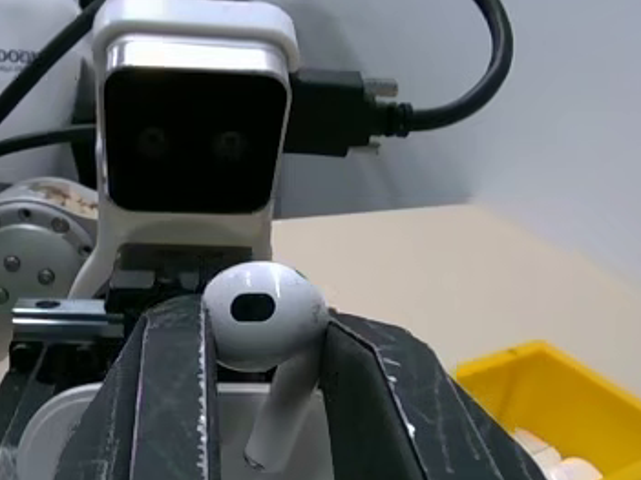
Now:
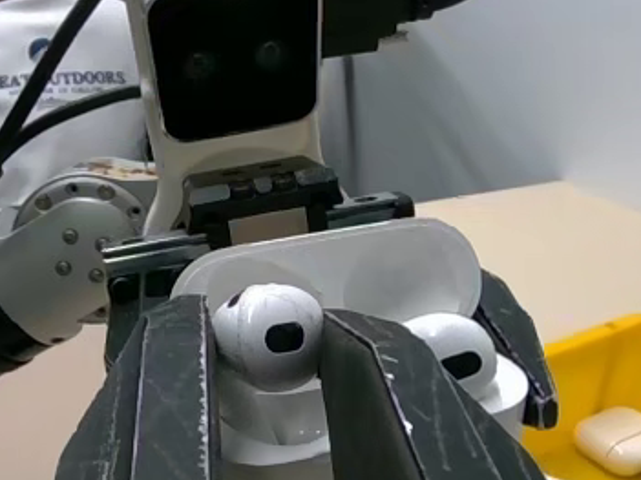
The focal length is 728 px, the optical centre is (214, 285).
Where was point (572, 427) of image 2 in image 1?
hidden
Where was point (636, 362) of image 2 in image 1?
[532, 387]
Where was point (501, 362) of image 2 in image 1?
hidden
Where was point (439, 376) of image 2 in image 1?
on the gripper
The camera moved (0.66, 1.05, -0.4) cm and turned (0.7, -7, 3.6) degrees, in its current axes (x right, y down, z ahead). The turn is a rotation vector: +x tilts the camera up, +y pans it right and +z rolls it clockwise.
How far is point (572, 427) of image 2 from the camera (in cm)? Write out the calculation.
Same point in image 1: hidden, so can't triangulate
Depth by eye ~ 44.6 cm
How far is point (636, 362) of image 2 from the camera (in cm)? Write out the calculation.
Same point in image 1: (532, 387)
Lens distortion: small
Corrected for the turn = (532, 387) rotated by (-0.7, 7, -3.6) degrees = (652, 379)
Disparity in y = 379 - 362 = 17 px
Pixels from centre = 379 - 285 = 94 px
Depth = (focal length * move down - pixels from centre * move ahead) / disparity = (728 * 1.05 - 94 * (-0.4)) / 17 = (764.4 - (-37.6)) / 17 = 802 / 17 = 47.2 cm
